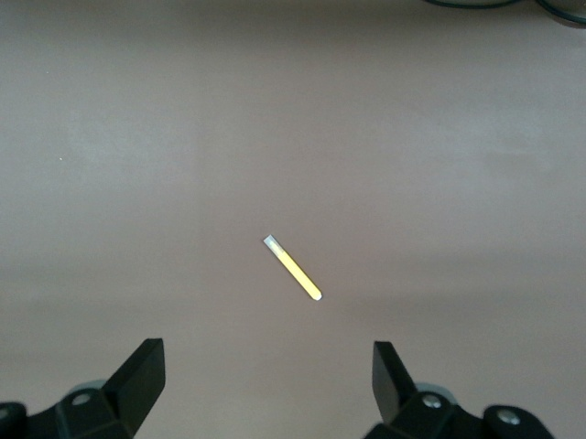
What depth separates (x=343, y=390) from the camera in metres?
0.606

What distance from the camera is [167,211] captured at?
1.872 ft

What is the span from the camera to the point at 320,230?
22.83 inches

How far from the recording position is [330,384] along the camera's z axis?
0.605m

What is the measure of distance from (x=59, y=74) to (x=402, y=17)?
544mm

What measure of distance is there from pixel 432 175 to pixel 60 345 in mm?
678

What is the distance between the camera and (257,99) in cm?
55.8

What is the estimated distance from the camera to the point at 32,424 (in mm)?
99

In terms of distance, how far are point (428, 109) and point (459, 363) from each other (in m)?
0.434

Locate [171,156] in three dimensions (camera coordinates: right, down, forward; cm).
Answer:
(-19.7, -10.2, 56.3)

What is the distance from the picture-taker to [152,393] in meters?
0.135

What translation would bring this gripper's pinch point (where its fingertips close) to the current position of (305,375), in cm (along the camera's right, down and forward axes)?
(2.8, 20.4, 43.9)

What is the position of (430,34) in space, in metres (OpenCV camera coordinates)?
(0.214, -0.296, 0.556)

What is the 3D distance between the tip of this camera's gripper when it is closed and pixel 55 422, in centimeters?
8.7

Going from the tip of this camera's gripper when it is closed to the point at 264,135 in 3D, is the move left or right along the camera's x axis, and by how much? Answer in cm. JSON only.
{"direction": "left", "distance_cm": 3.9}

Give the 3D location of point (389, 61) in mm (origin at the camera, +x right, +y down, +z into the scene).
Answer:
(149, -253, 558)

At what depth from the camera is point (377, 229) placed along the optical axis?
1.910 ft

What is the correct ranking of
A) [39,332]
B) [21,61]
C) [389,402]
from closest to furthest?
[389,402] → [21,61] → [39,332]

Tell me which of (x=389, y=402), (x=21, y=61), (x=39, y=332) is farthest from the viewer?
(x=39, y=332)

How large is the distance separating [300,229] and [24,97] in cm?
48.0

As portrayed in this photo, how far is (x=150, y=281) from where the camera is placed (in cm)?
58.0

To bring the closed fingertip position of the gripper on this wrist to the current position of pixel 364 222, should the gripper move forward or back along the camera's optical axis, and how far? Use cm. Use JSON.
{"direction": "forward", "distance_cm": 41.7}

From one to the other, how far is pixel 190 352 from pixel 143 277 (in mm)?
149

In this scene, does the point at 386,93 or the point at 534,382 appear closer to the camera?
the point at 386,93

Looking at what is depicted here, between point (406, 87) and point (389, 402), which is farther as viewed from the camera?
point (406, 87)

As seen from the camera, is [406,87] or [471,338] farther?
[471,338]

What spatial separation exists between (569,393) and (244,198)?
659 mm
